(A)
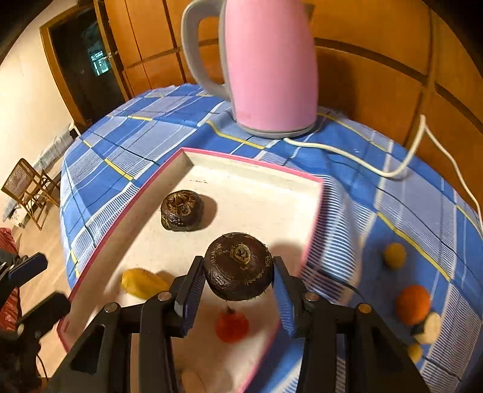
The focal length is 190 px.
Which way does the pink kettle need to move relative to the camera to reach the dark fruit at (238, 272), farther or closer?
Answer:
closer
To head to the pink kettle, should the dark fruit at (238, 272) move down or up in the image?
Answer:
up
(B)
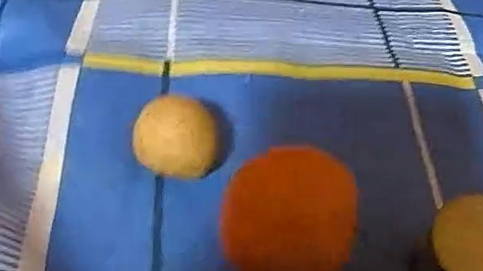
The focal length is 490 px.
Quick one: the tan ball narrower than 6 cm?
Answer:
yes
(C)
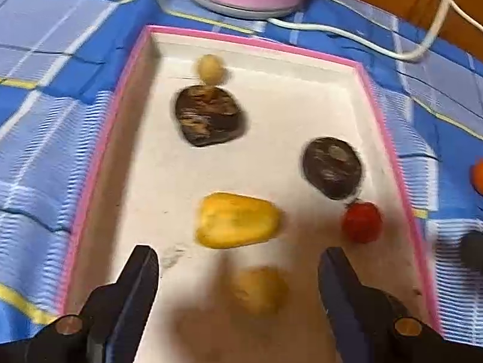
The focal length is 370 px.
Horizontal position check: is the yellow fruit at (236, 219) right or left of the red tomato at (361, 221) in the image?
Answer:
left
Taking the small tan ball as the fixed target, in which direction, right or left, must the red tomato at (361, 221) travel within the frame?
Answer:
left
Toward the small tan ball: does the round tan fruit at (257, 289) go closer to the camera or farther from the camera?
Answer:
farther
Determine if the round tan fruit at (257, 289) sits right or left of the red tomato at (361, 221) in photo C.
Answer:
left
